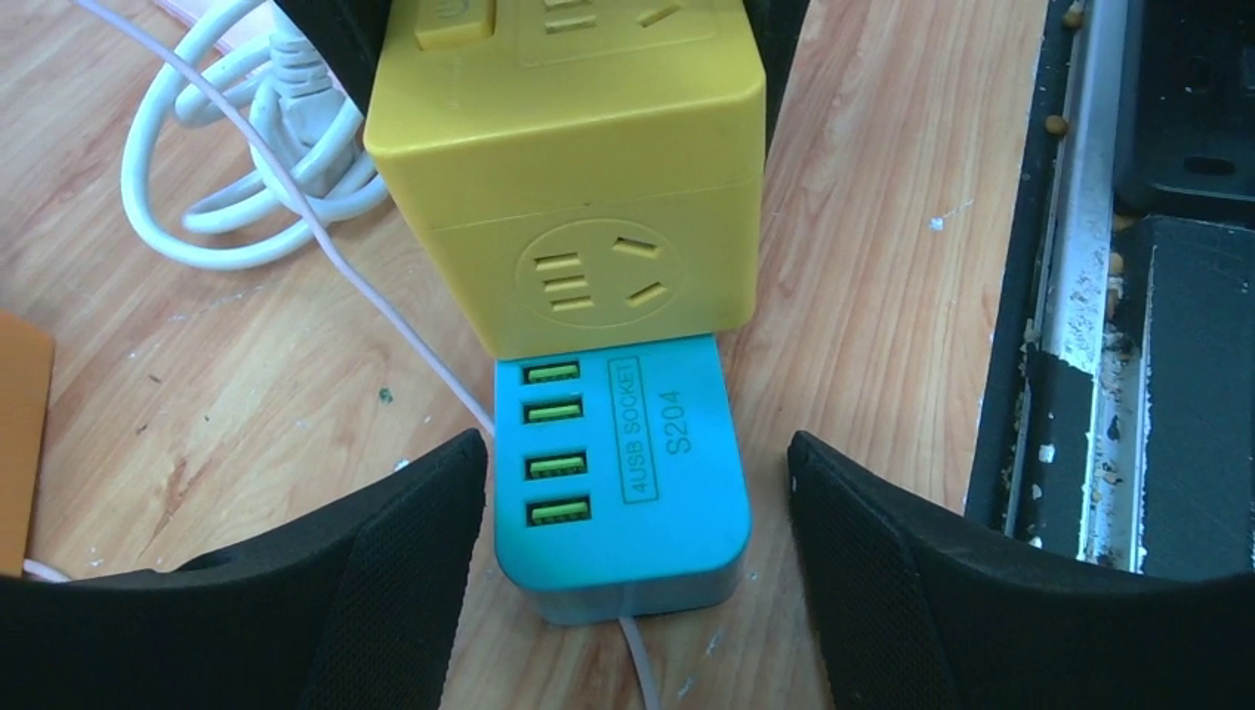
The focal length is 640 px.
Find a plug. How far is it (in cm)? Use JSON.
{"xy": [625, 524], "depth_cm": 11.8}
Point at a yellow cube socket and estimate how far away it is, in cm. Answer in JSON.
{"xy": [569, 111], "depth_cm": 8.9}
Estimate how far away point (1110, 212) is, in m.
0.173
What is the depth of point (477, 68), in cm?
9.4
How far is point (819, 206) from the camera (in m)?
0.191
